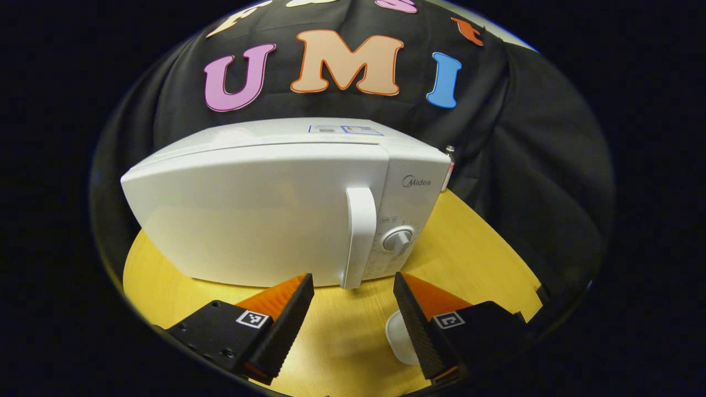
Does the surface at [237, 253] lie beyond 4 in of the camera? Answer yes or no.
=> yes
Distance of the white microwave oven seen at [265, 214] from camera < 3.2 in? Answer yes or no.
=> no
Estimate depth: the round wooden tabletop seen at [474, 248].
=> approx. 13.1 in
